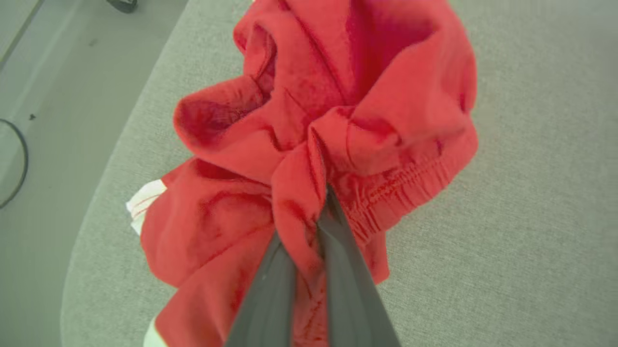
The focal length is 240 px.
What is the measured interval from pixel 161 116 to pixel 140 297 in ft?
0.457

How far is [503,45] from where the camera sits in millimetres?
185

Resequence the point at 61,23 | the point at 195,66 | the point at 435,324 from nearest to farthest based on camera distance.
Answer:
the point at 435,324
the point at 195,66
the point at 61,23

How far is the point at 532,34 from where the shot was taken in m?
0.190

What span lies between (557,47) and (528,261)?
185mm

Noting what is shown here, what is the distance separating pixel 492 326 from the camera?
15.9 centimetres

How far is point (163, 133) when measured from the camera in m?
0.179

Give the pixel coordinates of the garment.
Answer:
(338, 120)

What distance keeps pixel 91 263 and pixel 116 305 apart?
40mm

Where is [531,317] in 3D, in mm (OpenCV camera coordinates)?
(159, 97, 159)

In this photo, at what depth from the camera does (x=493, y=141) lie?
0.558 ft

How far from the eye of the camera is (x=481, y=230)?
6.41 inches

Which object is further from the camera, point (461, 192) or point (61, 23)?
point (61, 23)

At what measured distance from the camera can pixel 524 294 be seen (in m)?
0.160

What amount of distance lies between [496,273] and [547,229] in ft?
0.171

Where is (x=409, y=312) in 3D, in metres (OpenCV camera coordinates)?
(0.069, 0.089, 0.159)

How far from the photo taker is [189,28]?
0.192 m

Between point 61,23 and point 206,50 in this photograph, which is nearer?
point 206,50
